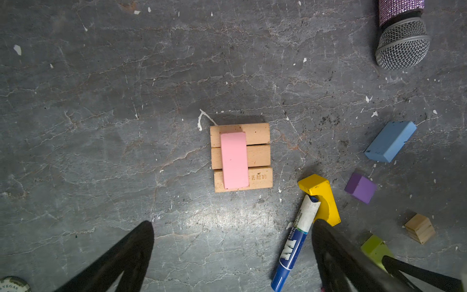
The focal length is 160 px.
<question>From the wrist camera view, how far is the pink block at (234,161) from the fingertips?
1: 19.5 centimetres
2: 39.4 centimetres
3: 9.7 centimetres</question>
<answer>3</answer>
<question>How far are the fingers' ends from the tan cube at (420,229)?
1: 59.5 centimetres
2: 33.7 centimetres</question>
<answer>2</answer>
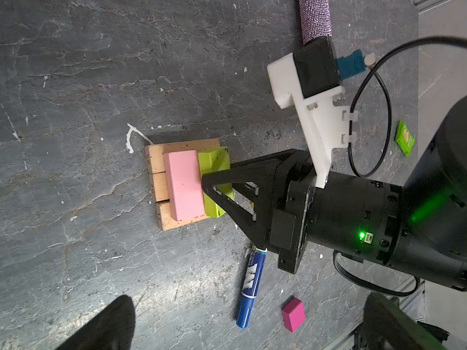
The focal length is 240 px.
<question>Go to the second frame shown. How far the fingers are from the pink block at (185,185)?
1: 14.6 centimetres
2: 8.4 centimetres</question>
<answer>1</answer>
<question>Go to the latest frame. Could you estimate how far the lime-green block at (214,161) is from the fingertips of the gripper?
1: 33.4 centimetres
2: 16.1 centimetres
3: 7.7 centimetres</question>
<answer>2</answer>
